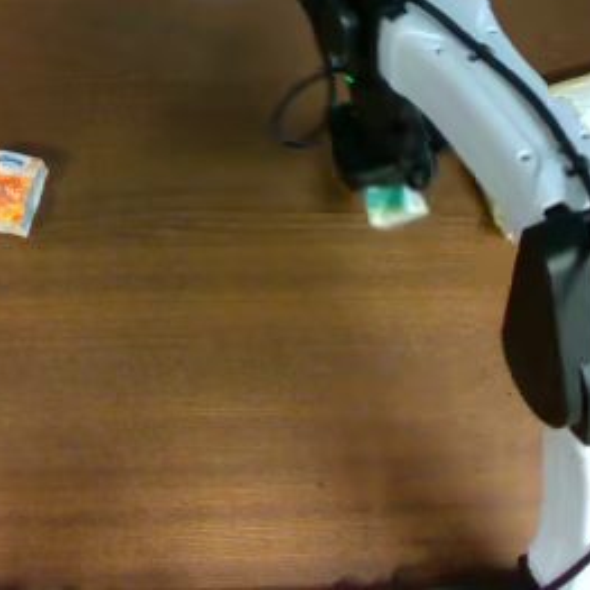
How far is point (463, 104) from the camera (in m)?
0.576
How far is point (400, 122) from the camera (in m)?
0.749
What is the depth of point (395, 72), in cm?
63.6
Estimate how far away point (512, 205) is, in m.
0.549
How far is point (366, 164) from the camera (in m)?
0.791
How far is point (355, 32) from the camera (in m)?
0.651
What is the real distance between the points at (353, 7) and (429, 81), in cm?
7.5
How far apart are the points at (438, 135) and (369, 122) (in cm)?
7.3
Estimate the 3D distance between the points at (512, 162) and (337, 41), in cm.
16.5
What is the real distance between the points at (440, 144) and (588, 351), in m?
0.297
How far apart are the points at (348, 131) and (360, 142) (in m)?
0.014
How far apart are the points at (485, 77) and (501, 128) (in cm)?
3.8
